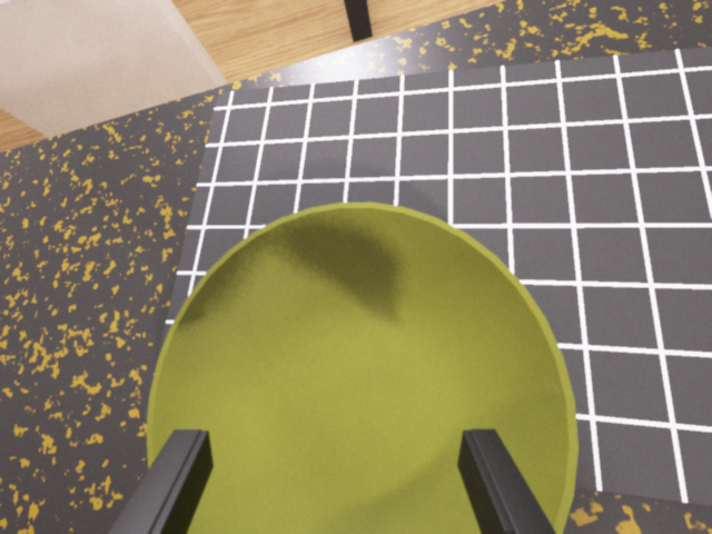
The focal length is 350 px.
(1) How big a vertical shift, in the tool frame, aims the gripper at the point at (541,5)? Measure in millimeters. Answer in a sentence.
Solution: I'd say 174 mm up.
(2) How far must the jaws travel forward to reach the level of the bowl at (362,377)? Measure in millimeters. Tell me briefly.
Solution: Roughly 59 mm.
(3) From where the fingers are now, what move reaches the point at (699,178)? Give all three directions. Measure in millimeters. Reply in plain English.
Solution: 179 mm to the right, 75 mm up and 86 mm forward in the hand's frame.
(4) Need to align with the point at (709,332): what's my horizontal and vertical correction? Measure in millimeters. Answer in a sentence.
Solution: Shift it 164 mm to the right and 13 mm up.
(5) The bowl on the left side of the tool? Yes or no?
Solution: no
